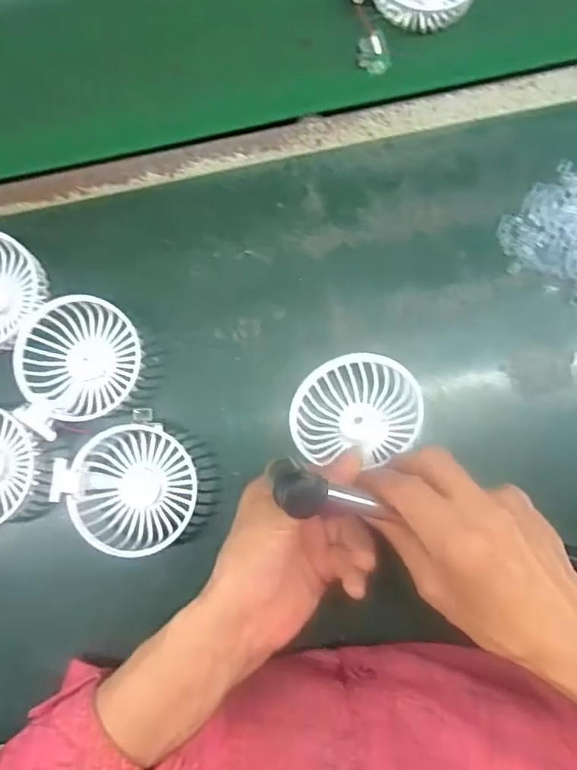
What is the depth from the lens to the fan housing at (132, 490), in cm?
38.2
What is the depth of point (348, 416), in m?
0.365
